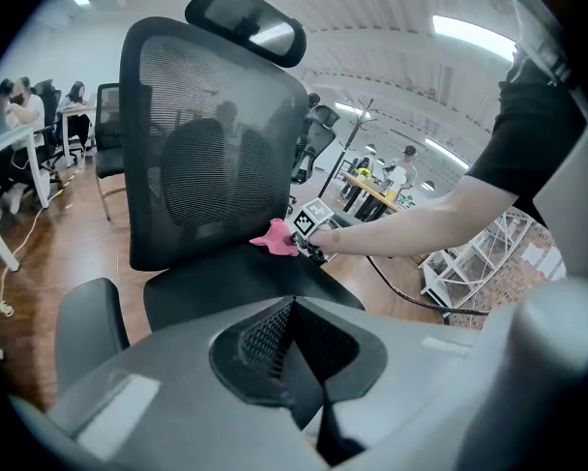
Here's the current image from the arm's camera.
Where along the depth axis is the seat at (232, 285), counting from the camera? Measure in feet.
about 1 foot

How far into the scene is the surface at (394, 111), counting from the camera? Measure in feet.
about 9 feet

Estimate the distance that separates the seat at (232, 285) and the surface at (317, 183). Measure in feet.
about 11 feet

